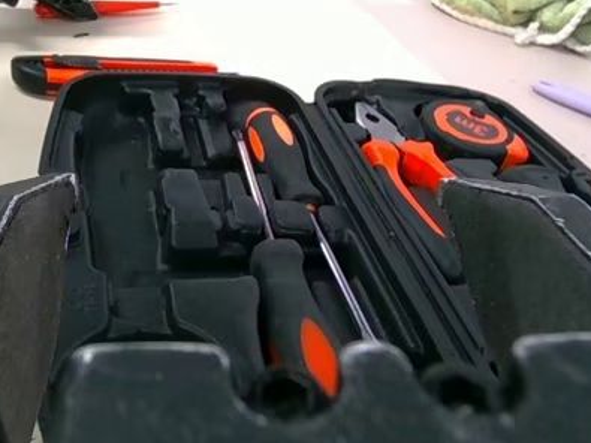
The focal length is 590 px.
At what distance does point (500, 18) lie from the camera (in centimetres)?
60.9

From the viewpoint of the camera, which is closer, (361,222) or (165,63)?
(361,222)

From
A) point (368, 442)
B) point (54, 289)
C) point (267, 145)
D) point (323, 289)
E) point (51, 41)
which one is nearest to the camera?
point (368, 442)

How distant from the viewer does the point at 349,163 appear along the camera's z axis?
305 mm

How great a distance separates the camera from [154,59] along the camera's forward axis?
0.41 m

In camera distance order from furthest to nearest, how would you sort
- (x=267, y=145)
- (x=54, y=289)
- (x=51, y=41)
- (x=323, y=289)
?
(x=51, y=41) > (x=267, y=145) > (x=323, y=289) > (x=54, y=289)

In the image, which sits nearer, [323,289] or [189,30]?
[323,289]

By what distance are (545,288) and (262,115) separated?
261 mm

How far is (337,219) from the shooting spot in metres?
0.27

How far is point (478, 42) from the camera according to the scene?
0.57 metres

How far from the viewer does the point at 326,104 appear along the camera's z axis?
1.170ft

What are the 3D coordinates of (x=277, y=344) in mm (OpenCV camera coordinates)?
(-7, 43, 213)

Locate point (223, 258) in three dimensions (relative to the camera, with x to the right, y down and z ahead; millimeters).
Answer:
(-31, 15, 252)

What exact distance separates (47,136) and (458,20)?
1.586ft

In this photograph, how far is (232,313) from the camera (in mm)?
217

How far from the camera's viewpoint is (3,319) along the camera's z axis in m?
0.06

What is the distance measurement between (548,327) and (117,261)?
192 mm

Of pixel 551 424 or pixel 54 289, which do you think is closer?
pixel 551 424

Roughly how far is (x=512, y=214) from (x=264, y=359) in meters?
0.15

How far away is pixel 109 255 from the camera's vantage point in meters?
0.24

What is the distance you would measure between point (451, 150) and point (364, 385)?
0.31 m

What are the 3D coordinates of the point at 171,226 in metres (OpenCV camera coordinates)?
(-0.053, 0.002, 0.248)

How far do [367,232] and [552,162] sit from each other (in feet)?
0.51
